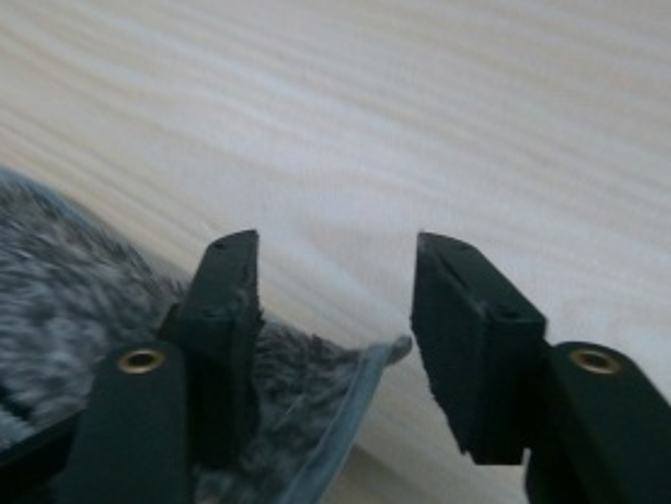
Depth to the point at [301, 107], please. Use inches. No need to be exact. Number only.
7
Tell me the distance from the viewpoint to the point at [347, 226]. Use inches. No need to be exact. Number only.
6
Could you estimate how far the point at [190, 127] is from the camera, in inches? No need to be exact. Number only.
7
